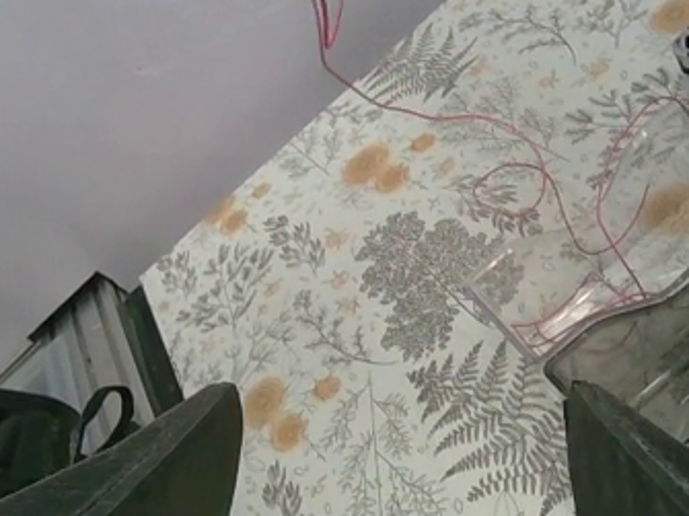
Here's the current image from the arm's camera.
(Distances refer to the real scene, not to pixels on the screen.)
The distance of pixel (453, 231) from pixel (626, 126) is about 14 cm.
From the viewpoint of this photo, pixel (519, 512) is 41 cm away.
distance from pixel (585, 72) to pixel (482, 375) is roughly 25 cm
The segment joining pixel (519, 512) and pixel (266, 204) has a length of 40 cm.
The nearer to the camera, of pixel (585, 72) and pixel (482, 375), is pixel (482, 375).
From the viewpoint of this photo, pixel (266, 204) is 73 cm away.
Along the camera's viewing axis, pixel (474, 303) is 51 cm out.
